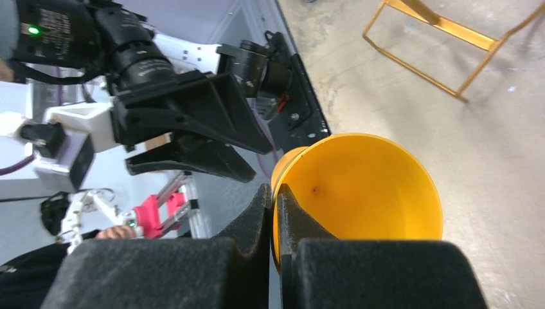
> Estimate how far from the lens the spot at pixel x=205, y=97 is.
23.8 centimeters.
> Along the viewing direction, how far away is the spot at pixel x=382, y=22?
40.8 centimeters.
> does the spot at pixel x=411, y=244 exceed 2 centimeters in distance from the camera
Yes.
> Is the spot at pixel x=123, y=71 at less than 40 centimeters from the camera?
Yes.
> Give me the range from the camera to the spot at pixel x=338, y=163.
15.7 centimeters.
